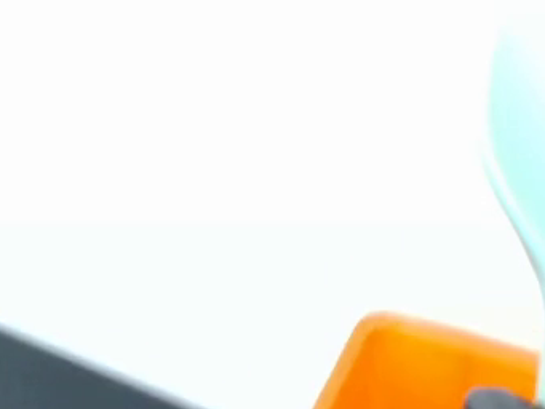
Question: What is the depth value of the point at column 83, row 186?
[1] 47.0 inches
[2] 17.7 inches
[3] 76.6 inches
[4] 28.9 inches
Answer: 2

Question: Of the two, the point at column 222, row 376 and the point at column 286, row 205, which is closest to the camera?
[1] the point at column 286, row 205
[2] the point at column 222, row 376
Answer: 1

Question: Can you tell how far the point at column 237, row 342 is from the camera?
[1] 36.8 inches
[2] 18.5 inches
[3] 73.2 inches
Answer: 2

